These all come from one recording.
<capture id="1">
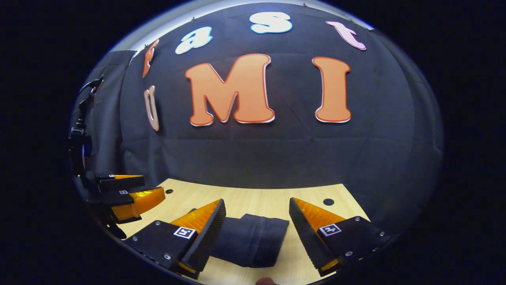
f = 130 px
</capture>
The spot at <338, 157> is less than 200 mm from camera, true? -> nope
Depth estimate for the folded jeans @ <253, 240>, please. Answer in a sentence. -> It's roughly 291 mm from the lens.
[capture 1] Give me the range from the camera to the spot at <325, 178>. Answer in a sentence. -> It's roughly 512 mm from the lens.
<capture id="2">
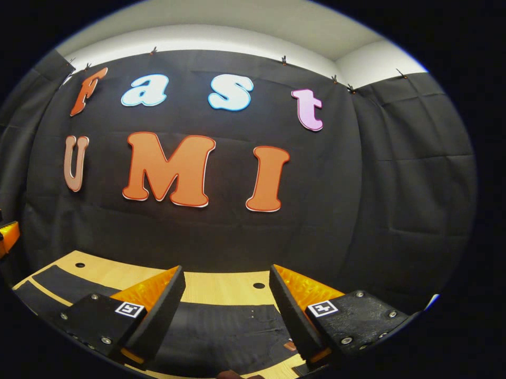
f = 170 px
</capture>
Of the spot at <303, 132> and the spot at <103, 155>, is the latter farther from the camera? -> nope
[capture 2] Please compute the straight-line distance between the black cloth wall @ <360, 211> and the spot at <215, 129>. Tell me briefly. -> Around 988 mm.
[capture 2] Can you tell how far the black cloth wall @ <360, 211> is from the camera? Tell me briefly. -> 913 mm.
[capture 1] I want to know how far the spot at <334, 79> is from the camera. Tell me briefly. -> 347 mm, roughly.
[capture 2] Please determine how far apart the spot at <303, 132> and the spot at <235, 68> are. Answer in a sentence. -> My estimate is 522 mm.
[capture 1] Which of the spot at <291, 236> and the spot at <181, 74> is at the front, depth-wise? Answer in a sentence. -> The spot at <291, 236> is in front.
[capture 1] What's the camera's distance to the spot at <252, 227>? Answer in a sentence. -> That's 344 mm.
